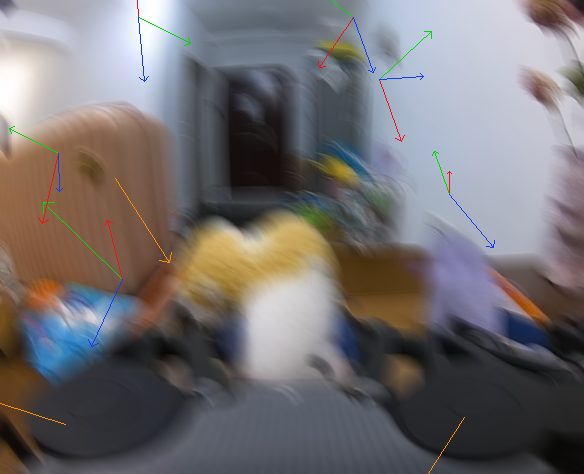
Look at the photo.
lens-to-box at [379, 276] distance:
0.3 metres
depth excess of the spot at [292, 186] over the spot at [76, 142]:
4.1 metres
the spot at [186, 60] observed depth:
2.5 metres
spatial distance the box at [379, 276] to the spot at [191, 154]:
3.5 metres
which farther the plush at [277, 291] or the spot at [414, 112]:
the spot at [414, 112]
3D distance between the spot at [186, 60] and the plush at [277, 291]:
3.5 metres
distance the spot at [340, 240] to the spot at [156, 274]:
1.8 metres
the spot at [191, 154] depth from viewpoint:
3.3 metres
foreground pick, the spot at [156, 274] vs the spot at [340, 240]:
the spot at [156, 274]
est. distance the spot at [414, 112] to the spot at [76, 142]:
1.7 metres
